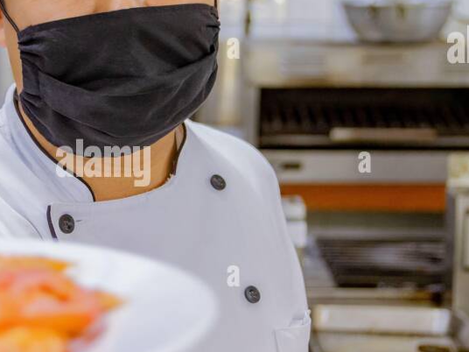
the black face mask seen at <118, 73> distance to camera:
107.6 centimeters.
